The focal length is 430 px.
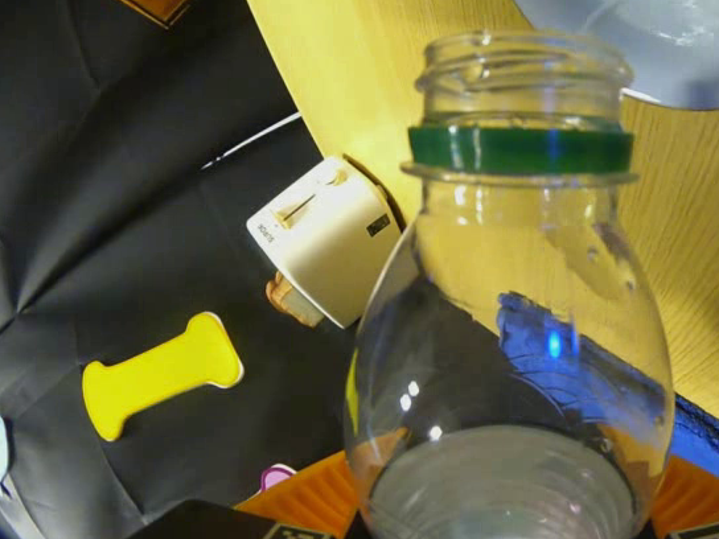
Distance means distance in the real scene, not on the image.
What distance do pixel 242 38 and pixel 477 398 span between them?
71.9 cm

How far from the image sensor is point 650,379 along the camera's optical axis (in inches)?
2.67

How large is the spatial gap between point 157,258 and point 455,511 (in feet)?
2.78

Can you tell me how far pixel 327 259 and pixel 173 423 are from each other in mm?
378

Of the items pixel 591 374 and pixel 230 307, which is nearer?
pixel 591 374

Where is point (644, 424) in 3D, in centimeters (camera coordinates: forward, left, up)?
(6.6, -5.3, -3.7)

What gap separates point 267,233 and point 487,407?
18.58 inches

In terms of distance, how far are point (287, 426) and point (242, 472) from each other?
0.328 ft

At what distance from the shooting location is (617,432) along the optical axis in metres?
0.07

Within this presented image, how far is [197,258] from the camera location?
0.80 m

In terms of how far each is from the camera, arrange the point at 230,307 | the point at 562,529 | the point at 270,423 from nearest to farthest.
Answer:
the point at 562,529 → the point at 270,423 → the point at 230,307

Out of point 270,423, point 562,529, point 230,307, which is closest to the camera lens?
point 562,529

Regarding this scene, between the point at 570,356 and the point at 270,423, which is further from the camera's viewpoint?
the point at 270,423

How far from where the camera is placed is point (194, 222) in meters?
0.78

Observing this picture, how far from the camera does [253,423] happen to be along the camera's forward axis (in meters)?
0.53

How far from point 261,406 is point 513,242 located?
550 millimetres

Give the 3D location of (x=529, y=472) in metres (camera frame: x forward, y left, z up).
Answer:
(0.066, -0.027, -0.043)

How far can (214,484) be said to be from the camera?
477mm

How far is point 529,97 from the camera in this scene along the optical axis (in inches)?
2.60

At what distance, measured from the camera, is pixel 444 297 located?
0.248 ft

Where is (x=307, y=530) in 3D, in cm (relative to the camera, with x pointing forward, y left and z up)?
(8.0, 1.9, -6.6)

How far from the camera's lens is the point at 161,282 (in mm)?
772

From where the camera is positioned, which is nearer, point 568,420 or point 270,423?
point 568,420
